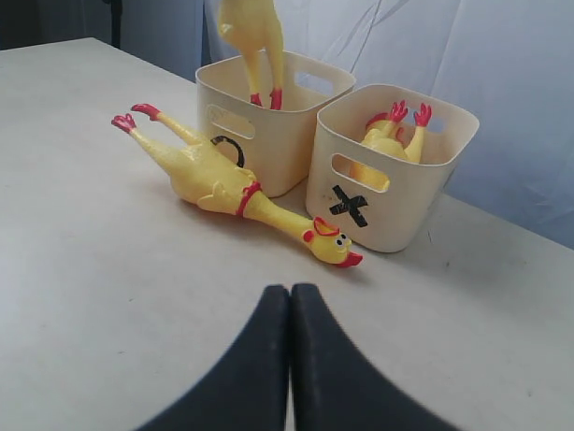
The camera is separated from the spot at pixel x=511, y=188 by 32.4 inches.
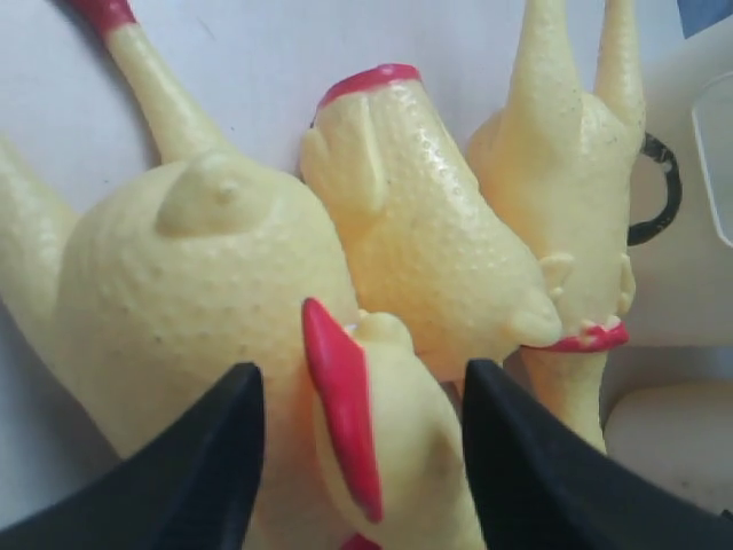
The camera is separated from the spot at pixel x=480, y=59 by 13.3 inches.
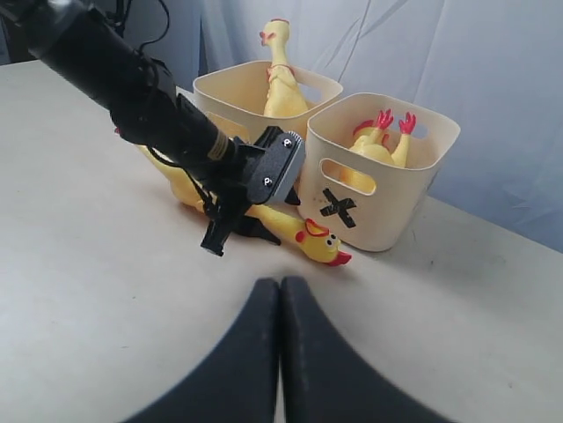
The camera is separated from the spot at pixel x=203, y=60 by 52.1 inches.
